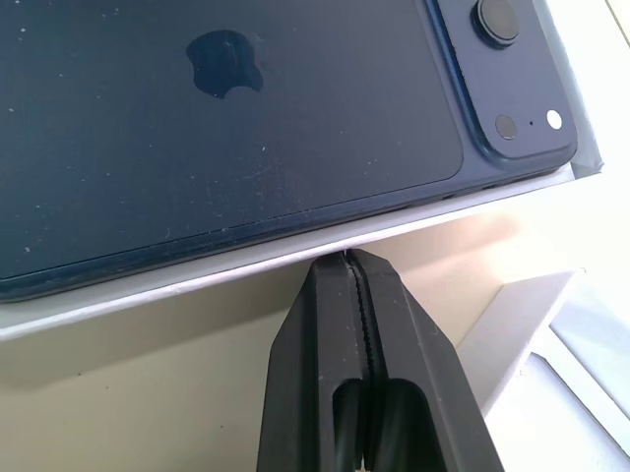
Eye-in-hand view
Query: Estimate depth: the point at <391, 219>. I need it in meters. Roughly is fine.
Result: 0.09
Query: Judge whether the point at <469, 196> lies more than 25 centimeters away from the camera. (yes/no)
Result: no
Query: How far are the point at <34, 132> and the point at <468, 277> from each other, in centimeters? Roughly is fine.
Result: 13
